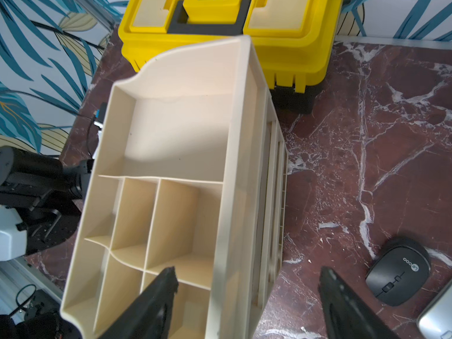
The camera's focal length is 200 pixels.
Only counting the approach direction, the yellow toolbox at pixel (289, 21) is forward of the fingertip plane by 233 mm.
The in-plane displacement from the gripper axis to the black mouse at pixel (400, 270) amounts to 224 mm to the right and 170 mm down.
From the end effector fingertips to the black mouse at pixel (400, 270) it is 311 mm.
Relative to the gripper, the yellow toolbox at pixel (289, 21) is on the right.
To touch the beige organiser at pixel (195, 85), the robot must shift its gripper 48 mm to the left, 68 mm up and 129 mm forward.
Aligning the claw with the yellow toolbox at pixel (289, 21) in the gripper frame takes 51 mm to the right and 127 mm up.
